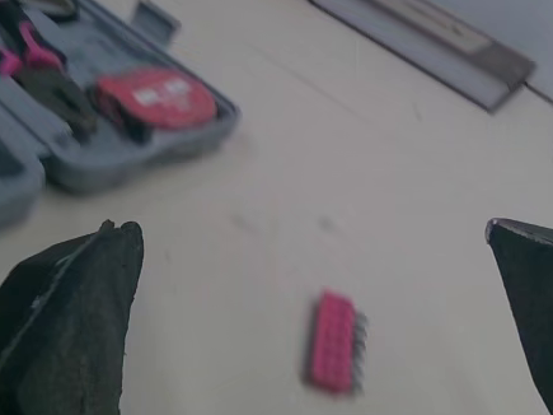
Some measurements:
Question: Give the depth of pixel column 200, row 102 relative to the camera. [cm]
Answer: 28.7 cm or so.

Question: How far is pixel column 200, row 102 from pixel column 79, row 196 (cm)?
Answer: Close to 9.0 cm.

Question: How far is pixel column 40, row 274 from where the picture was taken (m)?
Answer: Depth: 0.068 m.

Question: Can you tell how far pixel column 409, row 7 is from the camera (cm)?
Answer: 62.9 cm.

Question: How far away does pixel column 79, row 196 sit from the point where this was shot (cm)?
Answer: I'd estimate 23.4 cm.

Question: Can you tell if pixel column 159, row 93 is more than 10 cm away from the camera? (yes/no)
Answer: yes

